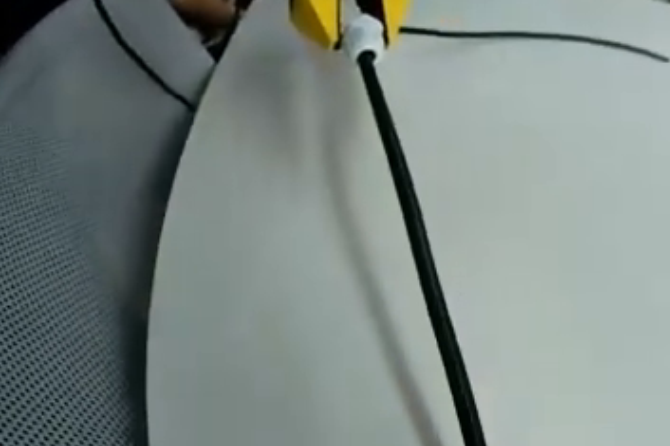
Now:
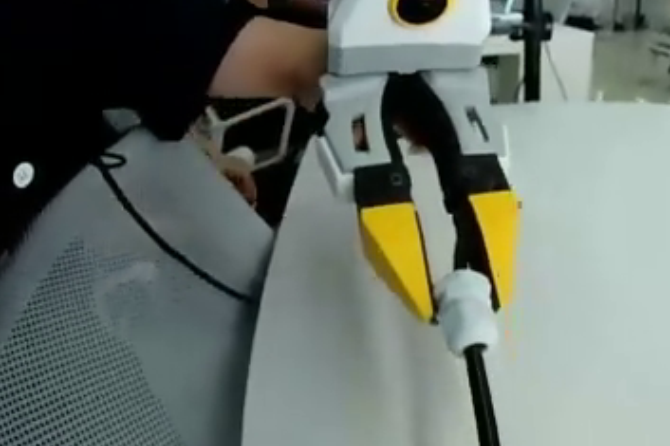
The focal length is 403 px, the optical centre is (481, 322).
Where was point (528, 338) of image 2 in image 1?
[436, 106]
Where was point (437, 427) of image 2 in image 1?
[348, 159]
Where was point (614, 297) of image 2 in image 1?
[518, 88]
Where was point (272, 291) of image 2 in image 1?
[213, 94]
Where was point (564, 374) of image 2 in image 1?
[466, 128]
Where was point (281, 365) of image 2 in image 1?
[217, 137]
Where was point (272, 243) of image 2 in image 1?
[215, 68]
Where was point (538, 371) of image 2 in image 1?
[442, 125]
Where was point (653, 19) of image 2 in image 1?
out of view
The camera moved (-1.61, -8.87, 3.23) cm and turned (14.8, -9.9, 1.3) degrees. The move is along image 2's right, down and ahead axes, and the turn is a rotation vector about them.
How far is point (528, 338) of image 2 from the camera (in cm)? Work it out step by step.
In image 1: (436, 106)
Lens distortion: too large to triangulate
Depth by eye ≈ 24.3 cm
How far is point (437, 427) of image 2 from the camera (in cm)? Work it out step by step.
In image 1: (348, 159)
Lens distortion: too large to triangulate
Depth by eye ≈ 20.2 cm
